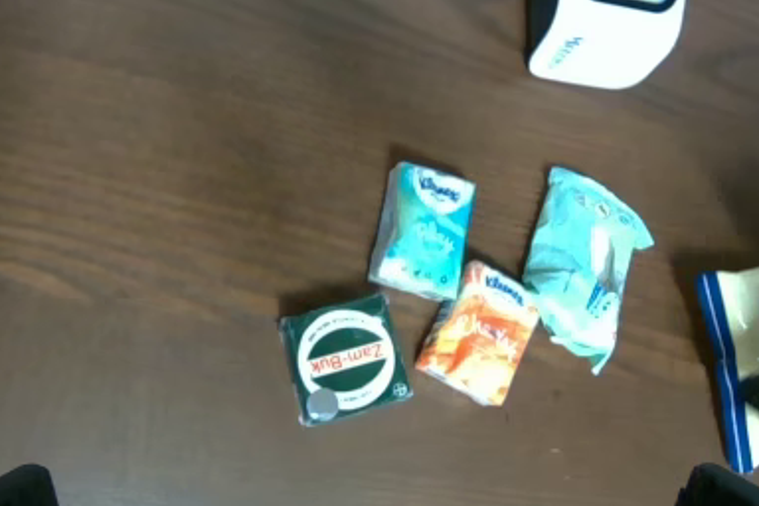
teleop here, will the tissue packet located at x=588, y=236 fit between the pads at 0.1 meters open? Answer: yes
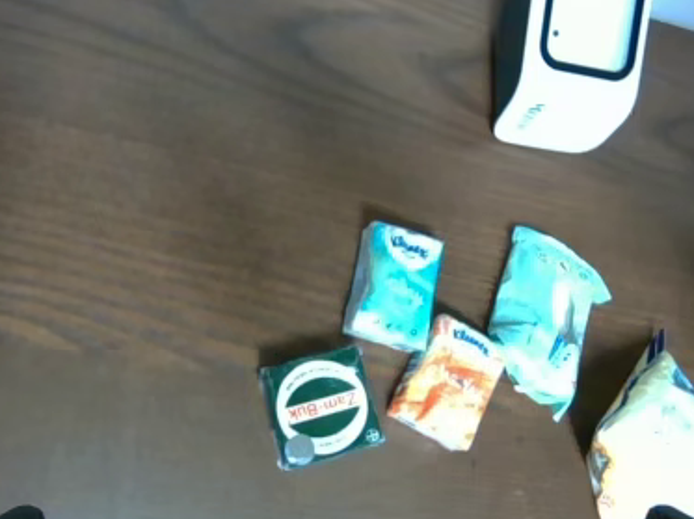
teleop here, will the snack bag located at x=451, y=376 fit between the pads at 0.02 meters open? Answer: no
